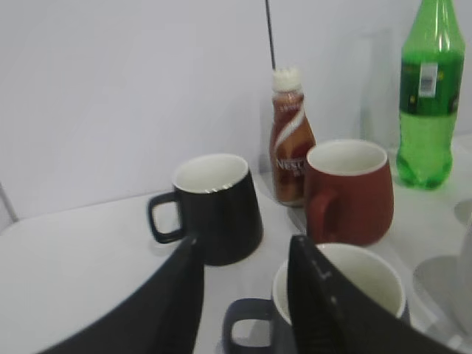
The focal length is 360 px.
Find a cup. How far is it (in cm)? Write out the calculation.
Pixel: (214, 195)
Endpoints: (150, 225), (256, 200)
Size in pixels = √((256 − 150)² + (225 − 200)²) = 109 px
True size ≈ 11.2 cm
Distance = focal length × true size / size in pixels = 360 × 11.2 / 109 = 37.0 cm
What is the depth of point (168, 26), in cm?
44.3
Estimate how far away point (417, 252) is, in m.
0.351
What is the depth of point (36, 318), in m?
0.342
